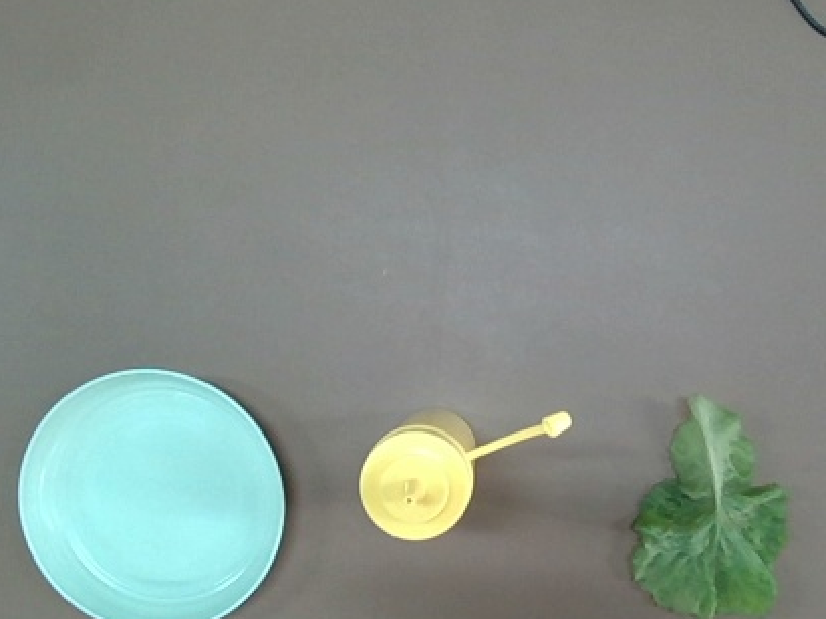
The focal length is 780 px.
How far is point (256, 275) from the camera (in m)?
0.58
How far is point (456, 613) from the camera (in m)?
0.60
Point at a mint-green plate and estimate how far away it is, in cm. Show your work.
Pixel: (152, 484)
Opposite edges: (19, 501), (285, 501)
Apparent size = 285 - 19 = 266 px
True size ≈ 19.8 cm
Depth = focal length * true size / apparent size = 780 * 19.8 / 266 = 58.1 cm
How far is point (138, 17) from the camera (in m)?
0.57
